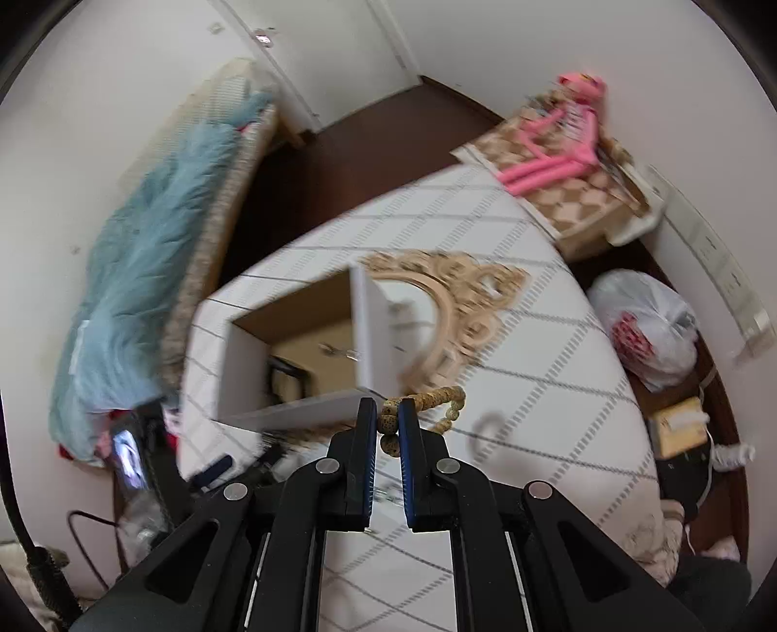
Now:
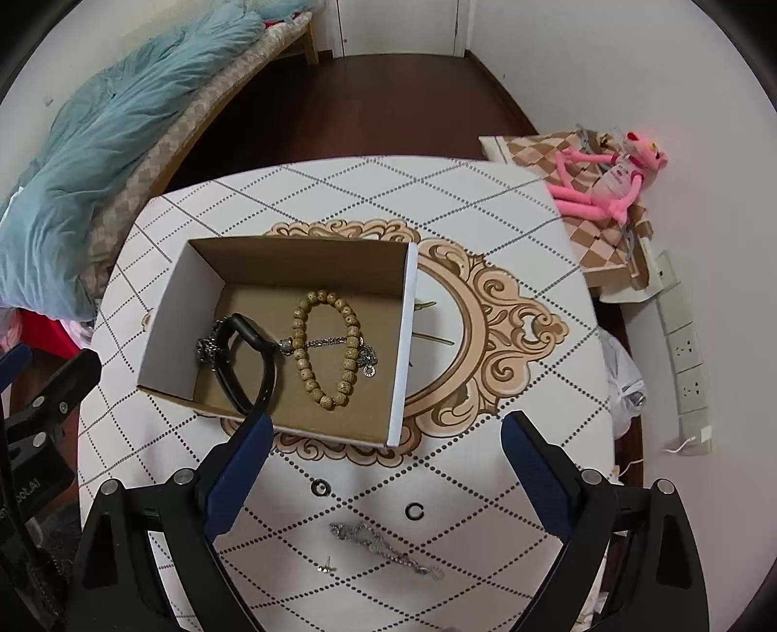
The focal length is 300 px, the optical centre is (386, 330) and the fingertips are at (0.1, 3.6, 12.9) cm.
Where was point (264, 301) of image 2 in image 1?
[295, 346]
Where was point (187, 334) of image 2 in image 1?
[249, 385]
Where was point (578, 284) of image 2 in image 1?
[531, 234]
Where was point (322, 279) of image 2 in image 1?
[325, 316]
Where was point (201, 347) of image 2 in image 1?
[259, 390]
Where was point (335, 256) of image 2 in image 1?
[320, 298]
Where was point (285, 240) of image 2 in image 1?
[287, 298]
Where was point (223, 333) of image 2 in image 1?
[269, 373]
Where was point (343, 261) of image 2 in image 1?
[326, 299]
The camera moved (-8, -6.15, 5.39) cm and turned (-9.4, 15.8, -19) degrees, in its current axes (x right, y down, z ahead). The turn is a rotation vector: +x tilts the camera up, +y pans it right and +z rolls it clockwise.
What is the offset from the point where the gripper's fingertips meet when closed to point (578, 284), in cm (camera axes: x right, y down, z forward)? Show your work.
Same point in image 1: (531, 234)
Lens distortion: too large to triangulate
Depth ~ 24.4 cm
Right of the camera ~ 18.5 cm
Down from the camera ~ -4.4 cm
Offset = (right, down, depth) - fingertips = (18.5, -4.4, 24.4) - (0.1, 3.6, 12.9) = (18.4, -8.0, 11.5) cm
Between the fingers? no
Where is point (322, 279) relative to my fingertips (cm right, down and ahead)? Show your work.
Same point in image 1: (325, 316)
Lens distortion: small
With the camera's turn undone = (325, 316) rotated by (9.4, -15.8, 19) degrees = (248, 226)
Shift in x = 248 - 322 = -74 px
Pixels from centre = 248 - 386 = -138 px
Depth = (focal length * move right - pixels from centre * move ahead) / shift = (300 * (-8) - (-138) * 5.39) / (-74) = (-2400 - (-743.82)) / (-74) = -1656.18 / (-74) = 22.4 cm
Right of the camera ~ -4.9 cm
Down from the camera ~ -3.9 cm
Offset = (right, down, depth) - fingertips = (-4.9, -3.9, 22.4) - (0.1, 3.6, 12.9) = (-5.0, -7.5, 9.5) cm
Between the fingers? no
